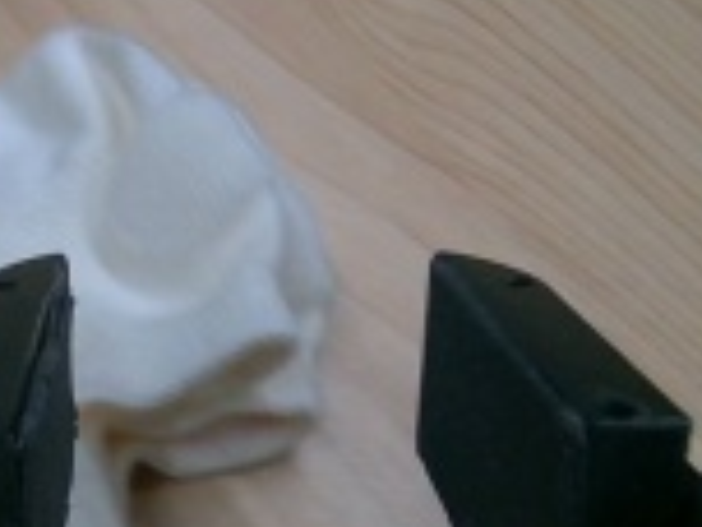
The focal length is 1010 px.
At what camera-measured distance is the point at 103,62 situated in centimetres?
17.2

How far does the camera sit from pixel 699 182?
19.8cm

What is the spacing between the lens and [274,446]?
14.8 cm

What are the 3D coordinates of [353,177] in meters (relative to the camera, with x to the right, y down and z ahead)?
(0.000, -0.015, 0.179)

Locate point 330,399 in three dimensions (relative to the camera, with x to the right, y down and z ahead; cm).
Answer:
(-0.4, 2.1, 15.4)

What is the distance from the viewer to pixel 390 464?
15.2cm

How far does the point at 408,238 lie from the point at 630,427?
0.341 feet

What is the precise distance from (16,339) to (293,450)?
75 millimetres

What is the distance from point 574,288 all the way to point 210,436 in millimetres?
71

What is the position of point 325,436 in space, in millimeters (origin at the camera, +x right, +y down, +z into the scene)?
(-4, 26, 151)

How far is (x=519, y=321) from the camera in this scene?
87 millimetres

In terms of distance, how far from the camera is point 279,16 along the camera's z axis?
0.197 meters

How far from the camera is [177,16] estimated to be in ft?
0.625

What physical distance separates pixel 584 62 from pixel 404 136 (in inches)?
1.79

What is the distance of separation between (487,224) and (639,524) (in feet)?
0.360

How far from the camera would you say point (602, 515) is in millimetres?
73

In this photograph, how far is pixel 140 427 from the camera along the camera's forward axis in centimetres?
12.1

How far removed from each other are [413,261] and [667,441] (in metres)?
0.101
